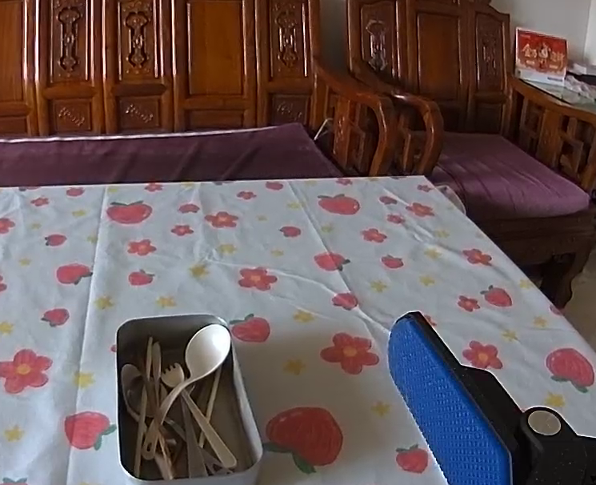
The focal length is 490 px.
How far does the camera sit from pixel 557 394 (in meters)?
0.547

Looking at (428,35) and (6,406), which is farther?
(428,35)

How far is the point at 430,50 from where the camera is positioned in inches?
64.19

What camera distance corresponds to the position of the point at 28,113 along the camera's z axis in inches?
52.90

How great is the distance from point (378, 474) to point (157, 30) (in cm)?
138.5

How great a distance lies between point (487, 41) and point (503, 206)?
2.667 ft

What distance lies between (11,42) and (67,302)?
1.132 metres

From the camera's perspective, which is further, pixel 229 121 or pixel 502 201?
pixel 229 121

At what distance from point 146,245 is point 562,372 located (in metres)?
0.641

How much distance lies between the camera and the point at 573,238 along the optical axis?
1378mm

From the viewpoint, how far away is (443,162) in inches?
54.54

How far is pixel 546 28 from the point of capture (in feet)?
5.866

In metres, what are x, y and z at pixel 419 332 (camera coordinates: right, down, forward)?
(0.029, 0.021, 0.112)

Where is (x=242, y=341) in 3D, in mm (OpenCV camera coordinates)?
(-64, 121, 589)

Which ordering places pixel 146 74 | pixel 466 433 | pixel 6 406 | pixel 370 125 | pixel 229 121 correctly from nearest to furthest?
pixel 466 433, pixel 6 406, pixel 370 125, pixel 146 74, pixel 229 121

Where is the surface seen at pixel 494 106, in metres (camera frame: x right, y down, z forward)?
(0.781, -0.493, 1.751)

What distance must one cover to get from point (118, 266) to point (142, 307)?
0.341 ft

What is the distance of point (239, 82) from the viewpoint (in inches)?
58.99

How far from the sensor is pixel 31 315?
561mm

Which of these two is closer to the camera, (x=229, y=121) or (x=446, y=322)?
(x=446, y=322)

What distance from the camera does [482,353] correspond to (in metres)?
0.610

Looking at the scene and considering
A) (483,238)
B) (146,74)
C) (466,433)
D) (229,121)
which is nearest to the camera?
(466,433)

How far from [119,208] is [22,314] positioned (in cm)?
30.6
